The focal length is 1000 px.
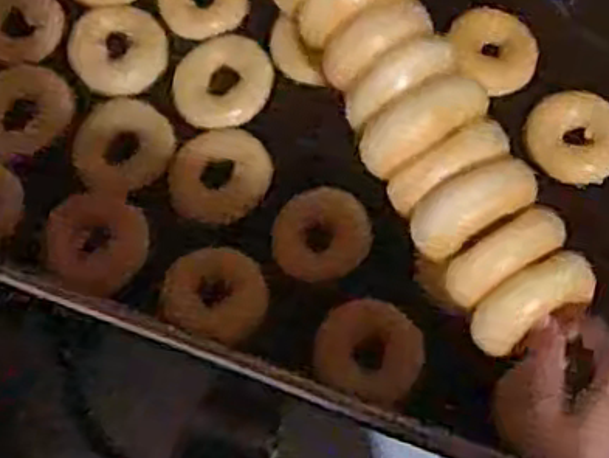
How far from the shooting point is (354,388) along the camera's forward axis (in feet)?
2.80

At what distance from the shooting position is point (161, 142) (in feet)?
3.08

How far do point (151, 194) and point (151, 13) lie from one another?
7.26 inches

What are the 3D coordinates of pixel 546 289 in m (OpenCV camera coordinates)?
(0.157, 0.039, 0.642)

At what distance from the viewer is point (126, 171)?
0.94m

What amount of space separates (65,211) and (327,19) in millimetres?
371

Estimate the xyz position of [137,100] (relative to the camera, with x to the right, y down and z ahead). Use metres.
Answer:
(-0.155, -0.121, 0.951)

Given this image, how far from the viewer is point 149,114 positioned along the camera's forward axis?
37.28 inches

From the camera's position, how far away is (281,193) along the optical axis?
0.92 m

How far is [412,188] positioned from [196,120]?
1.077 ft

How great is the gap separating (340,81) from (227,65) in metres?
0.29

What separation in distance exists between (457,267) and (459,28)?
351mm

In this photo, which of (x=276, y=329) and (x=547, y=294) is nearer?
(x=547, y=294)

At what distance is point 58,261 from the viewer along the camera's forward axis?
3.065ft

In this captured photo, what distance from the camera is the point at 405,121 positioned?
0.67 meters

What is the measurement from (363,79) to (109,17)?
1.280ft

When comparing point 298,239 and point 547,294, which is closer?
point 547,294

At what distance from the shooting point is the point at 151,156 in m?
0.94

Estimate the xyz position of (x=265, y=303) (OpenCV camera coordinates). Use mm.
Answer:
(-33, 64, 887)

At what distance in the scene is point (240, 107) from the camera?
93.9 centimetres
